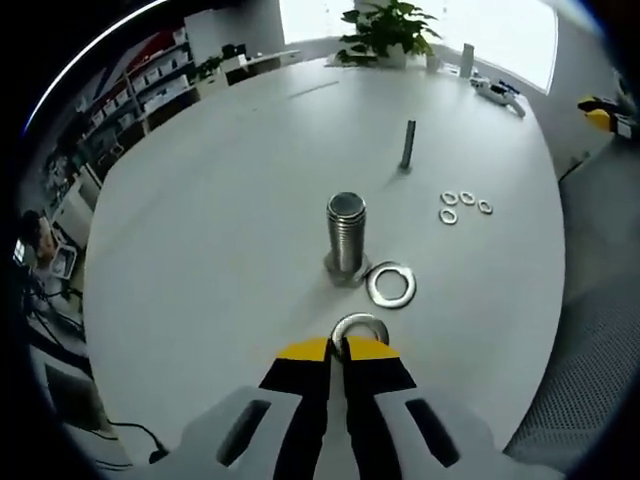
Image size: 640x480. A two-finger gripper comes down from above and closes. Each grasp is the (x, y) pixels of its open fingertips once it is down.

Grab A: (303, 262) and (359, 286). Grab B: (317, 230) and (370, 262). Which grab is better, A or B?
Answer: B

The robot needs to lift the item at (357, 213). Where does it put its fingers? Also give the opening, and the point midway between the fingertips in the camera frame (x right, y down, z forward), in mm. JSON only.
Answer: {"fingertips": [[323, 227], [370, 257]], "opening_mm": 35, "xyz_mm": [7, -1, 122]}

